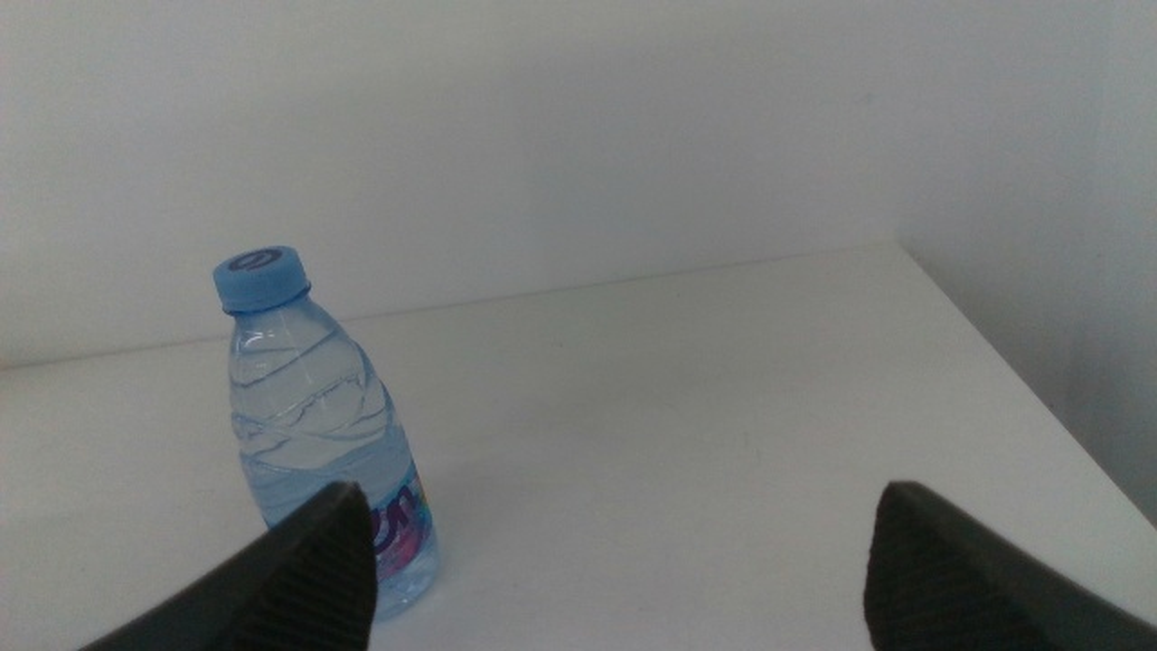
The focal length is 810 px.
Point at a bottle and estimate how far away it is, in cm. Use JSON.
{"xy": [319, 433], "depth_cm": 31.6}
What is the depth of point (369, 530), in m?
0.12
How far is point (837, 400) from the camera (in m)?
0.45
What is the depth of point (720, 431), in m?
0.44
